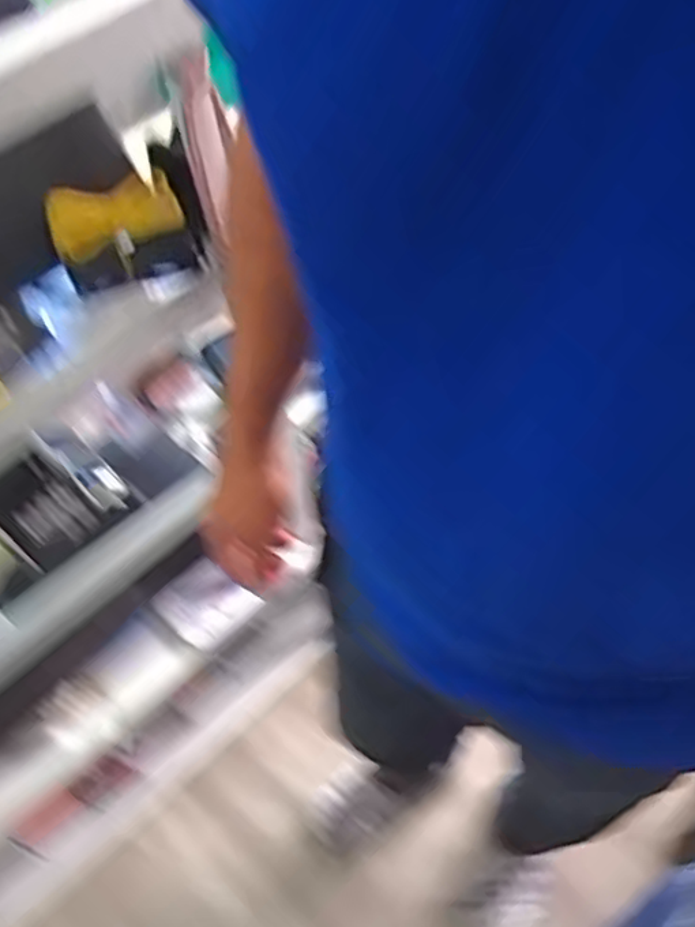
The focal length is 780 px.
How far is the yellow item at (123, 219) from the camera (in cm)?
70.5
